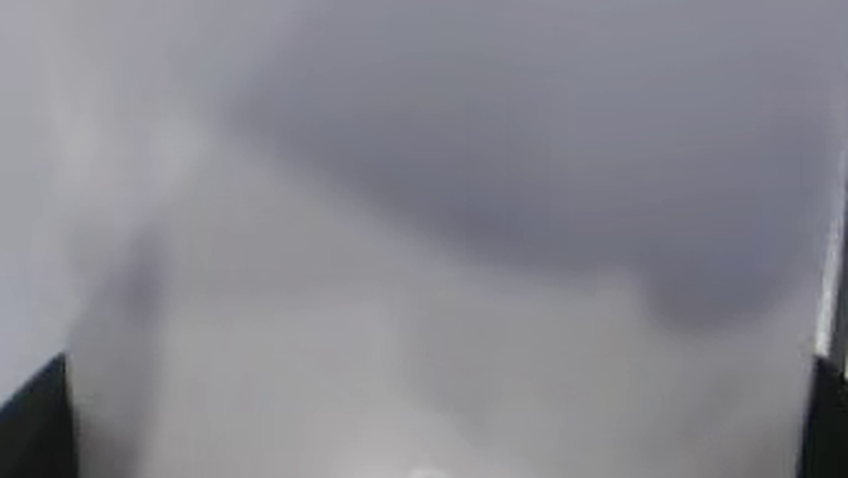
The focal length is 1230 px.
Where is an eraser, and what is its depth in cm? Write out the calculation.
Position in the image: (449, 262)
Endpoints: (86, 275), (821, 275)
Span in pixels = 821 - 86 = 735 px
Physical span ~ 5.8 cm
Distance from the camera = focal length * physical span / span in pixels = 1230 * 5.8 / 735 = 9.7 cm
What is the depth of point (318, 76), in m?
0.094
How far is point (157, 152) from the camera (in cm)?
9.6
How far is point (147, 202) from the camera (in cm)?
9.7
